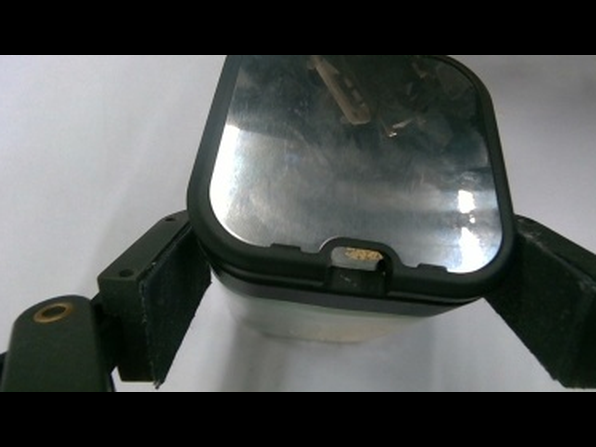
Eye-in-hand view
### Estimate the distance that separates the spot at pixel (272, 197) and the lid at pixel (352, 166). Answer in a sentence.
The estimated distance from the lid at pixel (352, 166) to the spot at pixel (272, 197) is 0.019 metres.

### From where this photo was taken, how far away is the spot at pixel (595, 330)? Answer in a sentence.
The spot at pixel (595, 330) appears at a camera distance of 0.064 metres.

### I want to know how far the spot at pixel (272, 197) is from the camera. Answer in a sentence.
The range from the camera to the spot at pixel (272, 197) is 0.069 metres.

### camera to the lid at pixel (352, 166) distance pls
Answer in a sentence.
The camera sees the lid at pixel (352, 166) at a depth of 0.074 metres.

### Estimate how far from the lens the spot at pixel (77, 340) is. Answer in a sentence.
The depth at the spot at pixel (77, 340) is 0.058 metres.

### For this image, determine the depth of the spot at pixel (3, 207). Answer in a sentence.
The spot at pixel (3, 207) lies at roughly 0.160 metres from the camera.

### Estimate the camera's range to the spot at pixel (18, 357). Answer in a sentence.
The spot at pixel (18, 357) appears at a camera distance of 0.055 metres.

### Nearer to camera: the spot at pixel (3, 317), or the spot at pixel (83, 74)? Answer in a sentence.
Weighing the spot at pixel (3, 317) against the spot at pixel (83, 74) for camera distance, the nearer is the spot at pixel (3, 317).

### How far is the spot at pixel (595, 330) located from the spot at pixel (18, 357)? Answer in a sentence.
The 3D distance between the spot at pixel (595, 330) and the spot at pixel (18, 357) comes to 0.101 metres.

